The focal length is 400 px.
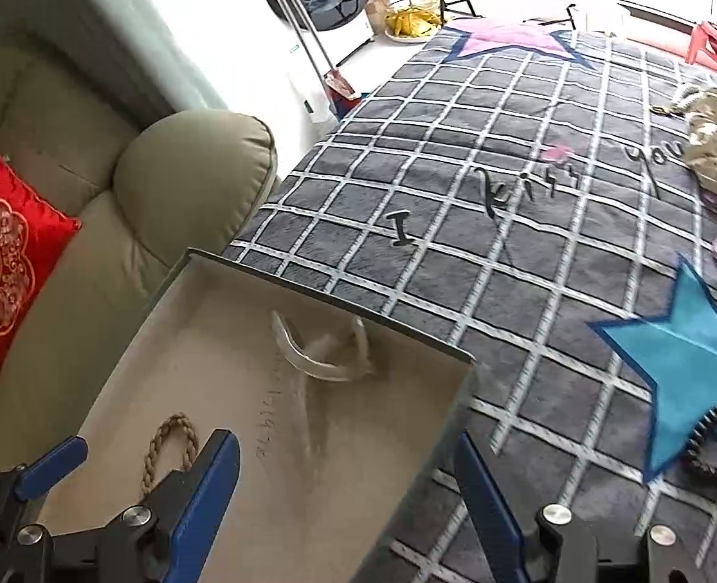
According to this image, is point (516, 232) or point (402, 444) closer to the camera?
point (402, 444)

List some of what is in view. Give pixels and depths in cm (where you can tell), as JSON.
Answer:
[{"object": "grey checked bedspread", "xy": [549, 219], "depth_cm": 22.3}, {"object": "braided tan hair tie", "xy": [171, 451]}, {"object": "beige felt-lined tray", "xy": [323, 434], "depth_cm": 18.9}]

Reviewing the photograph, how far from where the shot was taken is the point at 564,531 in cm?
6.3

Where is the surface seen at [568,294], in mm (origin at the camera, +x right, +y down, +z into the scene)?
(114, -1, 195)

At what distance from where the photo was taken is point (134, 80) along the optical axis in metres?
0.700

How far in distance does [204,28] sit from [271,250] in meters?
0.832

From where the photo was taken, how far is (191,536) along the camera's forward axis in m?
0.069

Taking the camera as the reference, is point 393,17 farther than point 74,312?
Yes

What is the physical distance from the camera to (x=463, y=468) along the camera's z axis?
0.103m

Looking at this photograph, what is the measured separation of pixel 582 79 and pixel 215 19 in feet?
2.902

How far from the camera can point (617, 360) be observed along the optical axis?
0.167 m

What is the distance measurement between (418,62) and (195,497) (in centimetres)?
43.7

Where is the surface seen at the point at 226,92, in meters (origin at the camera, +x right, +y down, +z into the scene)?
(-0.317, -0.499, 0.854)

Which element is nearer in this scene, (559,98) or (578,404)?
(578,404)

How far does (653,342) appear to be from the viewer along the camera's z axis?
0.538 feet

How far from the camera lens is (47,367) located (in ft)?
1.523

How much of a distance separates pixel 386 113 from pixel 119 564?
359 mm

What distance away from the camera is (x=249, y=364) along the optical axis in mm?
225
